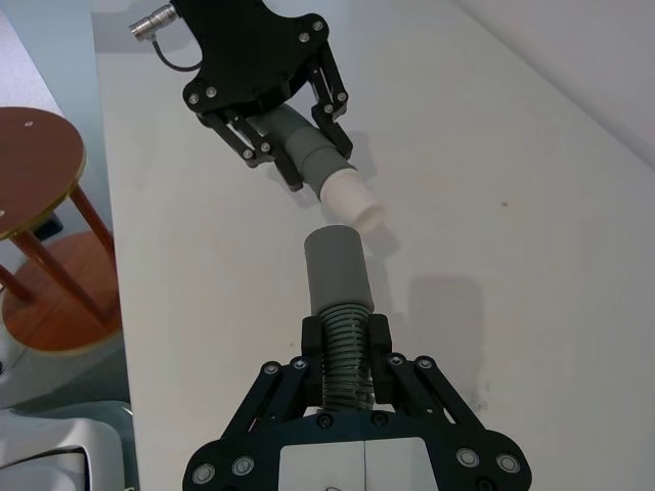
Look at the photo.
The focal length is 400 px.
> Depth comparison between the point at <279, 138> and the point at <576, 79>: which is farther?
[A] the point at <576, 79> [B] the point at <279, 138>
[A] the point at <576, 79>
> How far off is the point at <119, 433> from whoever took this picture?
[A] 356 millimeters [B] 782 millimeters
[B] 782 millimeters
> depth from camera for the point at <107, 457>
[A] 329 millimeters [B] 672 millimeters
[B] 672 millimeters
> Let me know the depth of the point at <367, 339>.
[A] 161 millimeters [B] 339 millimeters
[A] 161 millimeters
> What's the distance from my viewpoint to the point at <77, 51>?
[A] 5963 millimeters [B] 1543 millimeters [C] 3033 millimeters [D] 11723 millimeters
[B] 1543 millimeters
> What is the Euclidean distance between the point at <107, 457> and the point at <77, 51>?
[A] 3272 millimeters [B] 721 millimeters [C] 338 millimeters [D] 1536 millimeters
[D] 1536 millimeters
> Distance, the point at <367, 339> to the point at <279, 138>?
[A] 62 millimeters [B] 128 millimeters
[B] 128 millimeters
